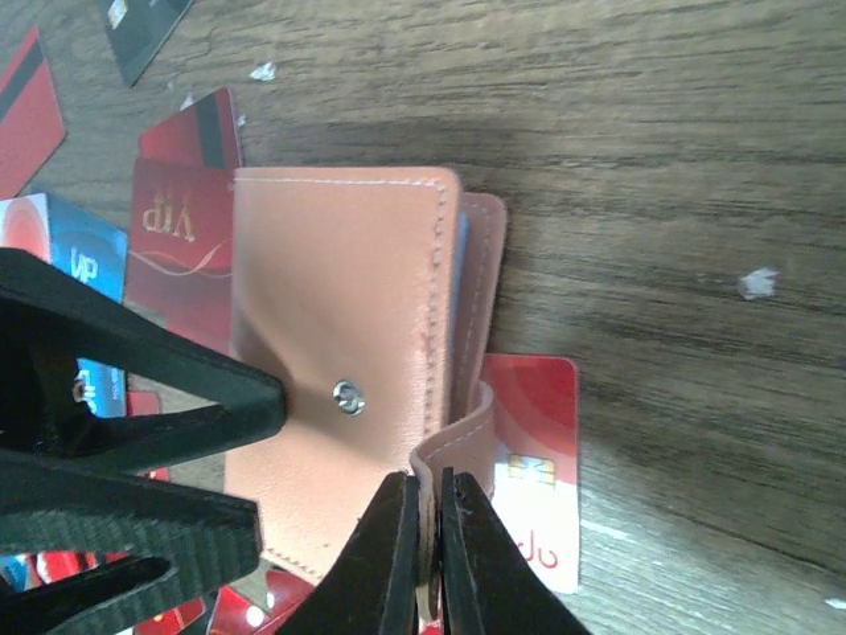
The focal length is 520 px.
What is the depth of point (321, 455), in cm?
12.7
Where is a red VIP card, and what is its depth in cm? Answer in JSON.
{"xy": [31, 118], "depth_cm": 23.6}
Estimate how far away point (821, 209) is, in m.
0.086
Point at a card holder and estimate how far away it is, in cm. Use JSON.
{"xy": [345, 261], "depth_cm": 11.6}
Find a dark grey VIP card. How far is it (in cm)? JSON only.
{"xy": [139, 25], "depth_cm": 18.5}
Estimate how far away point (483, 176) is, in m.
0.119
